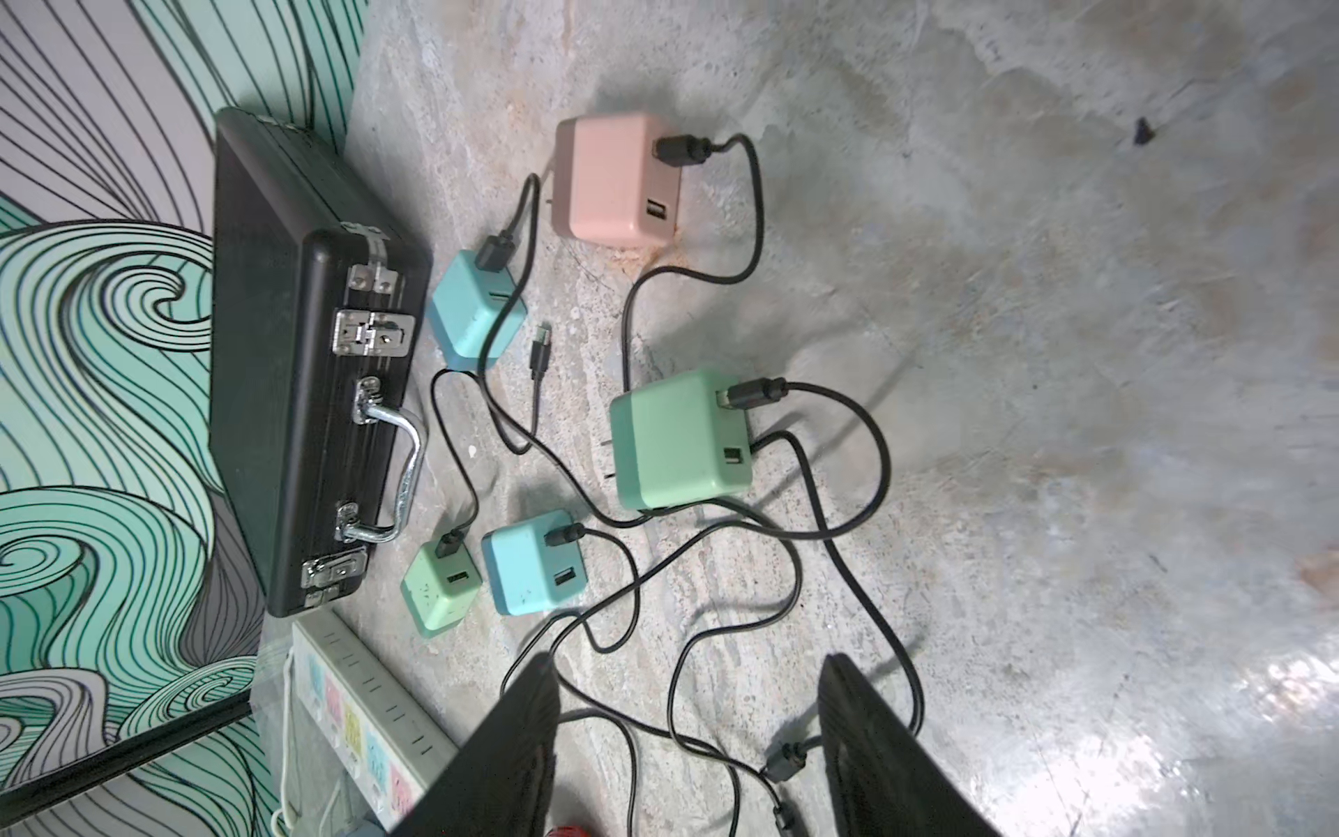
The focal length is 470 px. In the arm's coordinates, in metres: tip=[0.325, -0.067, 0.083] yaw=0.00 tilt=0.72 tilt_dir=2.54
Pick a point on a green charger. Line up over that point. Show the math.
Green charger: at (681, 437)
Spot straight below the gripper: (827, 553)
Error right in the picture ≈ -0.043 m
Error up in the picture ≈ 0.037 m
Picture right, in the arm's axes = (cos(yaw), sin(yaw)) = (cos(0.00), sin(0.00)) = (1.000, 0.000)
Picture up, in the arm's axes = (-sin(yaw), cos(yaw)) = (0.000, 1.000)
Move = error right * picture right + error up * picture up = -0.043 * (1.000, 0.000) + 0.037 * (0.000, 1.000) = (-0.043, 0.037) m
Goal = tip + move = (0.325, -0.067) + (-0.043, 0.037) = (0.282, -0.030) m
Length of the move = sqrt((-0.043)^2 + 0.037^2) = 0.057 m
Lined up already (within 0.02 m)? 0.057 >= 0.02, so no
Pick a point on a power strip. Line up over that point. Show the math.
Power strip: at (392, 748)
Spot straight below the gripper: (827, 553)
Error right in the picture ≈ -0.295 m
Error up in the picture ≈ -0.190 m
Picture right, in the arm's axes = (cos(yaw), sin(yaw)) = (cos(0.00), sin(0.00)) = (1.000, 0.000)
Picture up, in the arm's axes = (-sin(yaw), cos(yaw)) = (0.000, 1.000)
Move = error right * picture right + error up * picture up = -0.295 * (1.000, 0.000) + (-0.190) * (0.000, 1.000) = (-0.295, -0.190) m
Goal = tip + move = (0.325, -0.067) + (-0.295, -0.190) = (0.030, -0.257) m
Length of the move = sqrt((-0.295)^2 + (-0.190)^2) = 0.351 m
Lined up already (within 0.02 m)? 0.351 >= 0.02, so no
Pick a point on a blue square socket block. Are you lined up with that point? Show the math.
Blue square socket block: at (537, 573)
Spot straight below the gripper: (827, 553)
Error right in the picture ≈ -0.128 m
Error up in the picture ≈ -0.030 m
Picture right, in the arm's axes = (cos(yaw), sin(yaw)) = (cos(0.00), sin(0.00)) = (1.000, 0.000)
Picture up, in the arm's axes = (-sin(yaw), cos(yaw)) = (0.000, 1.000)
Move = error right * picture right + error up * picture up = -0.128 * (1.000, 0.000) + (-0.030) * (0.000, 1.000) = (-0.128, -0.030) m
Goal = tip + move = (0.325, -0.067) + (-0.128, -0.030) = (0.197, -0.097) m
Length of the move = sqrt((-0.128)^2 + (-0.030)^2) = 0.131 m
Lined up (within 0.02 m)? 0.131 >= 0.02, so no
